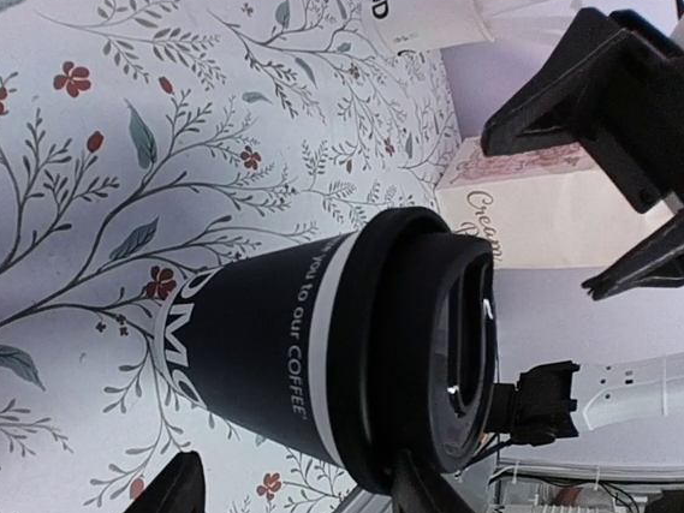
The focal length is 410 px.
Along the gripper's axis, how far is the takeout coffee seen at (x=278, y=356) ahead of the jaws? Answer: 23 mm
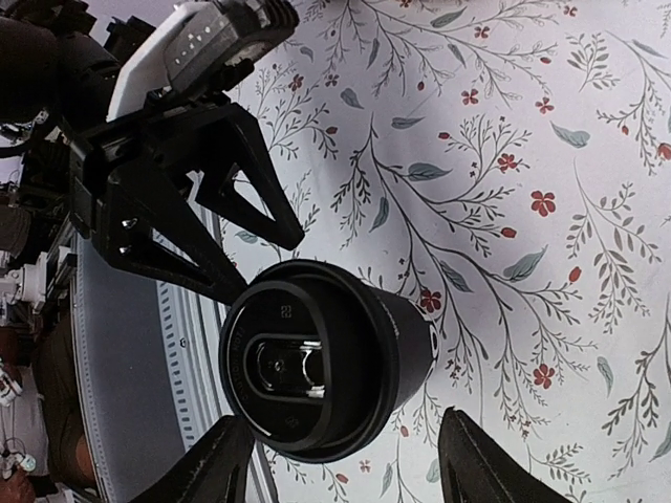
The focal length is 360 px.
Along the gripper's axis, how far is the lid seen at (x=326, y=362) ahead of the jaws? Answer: 27 mm
